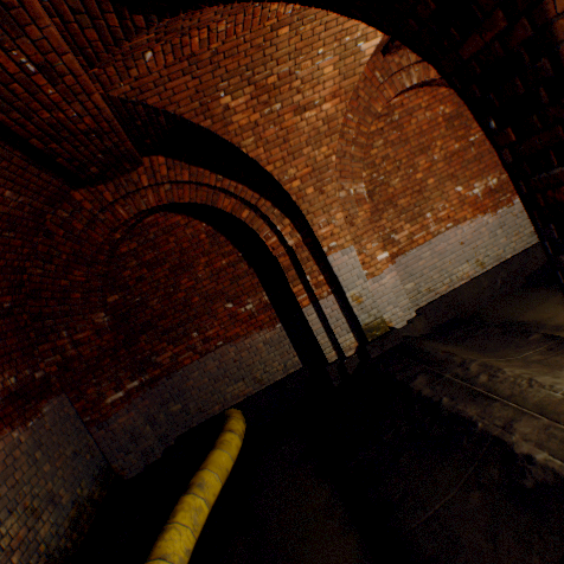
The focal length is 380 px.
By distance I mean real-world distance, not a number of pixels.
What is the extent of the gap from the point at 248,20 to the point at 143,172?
2.80 m

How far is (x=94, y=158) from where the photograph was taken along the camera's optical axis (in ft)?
15.7

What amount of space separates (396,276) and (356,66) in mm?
3313

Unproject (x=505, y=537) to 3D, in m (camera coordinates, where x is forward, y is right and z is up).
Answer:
(2.60, 1.62, -1.86)

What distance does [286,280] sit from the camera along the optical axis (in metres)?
6.59

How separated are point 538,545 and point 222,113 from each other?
5.11m

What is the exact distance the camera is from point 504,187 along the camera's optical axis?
7.34 m

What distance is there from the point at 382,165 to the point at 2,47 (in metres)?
5.66

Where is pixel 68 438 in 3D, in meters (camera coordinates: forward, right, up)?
(5.22, -2.98, -2.20)

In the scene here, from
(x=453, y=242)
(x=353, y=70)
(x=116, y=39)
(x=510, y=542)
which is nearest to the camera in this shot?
(x=510, y=542)

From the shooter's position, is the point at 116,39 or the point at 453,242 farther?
the point at 453,242

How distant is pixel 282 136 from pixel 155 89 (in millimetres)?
1839

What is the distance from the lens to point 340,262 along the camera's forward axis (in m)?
6.13

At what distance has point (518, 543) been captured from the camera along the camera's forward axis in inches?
98.8

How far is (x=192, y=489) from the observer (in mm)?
4476

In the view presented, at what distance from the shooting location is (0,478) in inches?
149

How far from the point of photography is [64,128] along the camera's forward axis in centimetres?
385

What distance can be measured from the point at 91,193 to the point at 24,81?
288 cm

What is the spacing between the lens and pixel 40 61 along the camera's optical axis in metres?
2.88

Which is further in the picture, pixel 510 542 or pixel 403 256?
pixel 403 256

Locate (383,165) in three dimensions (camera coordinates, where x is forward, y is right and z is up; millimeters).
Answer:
(6934, 1833, 2080)

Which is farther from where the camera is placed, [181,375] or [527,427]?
[181,375]

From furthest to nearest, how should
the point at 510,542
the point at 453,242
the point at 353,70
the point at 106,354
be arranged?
the point at 453,242 → the point at 106,354 → the point at 353,70 → the point at 510,542
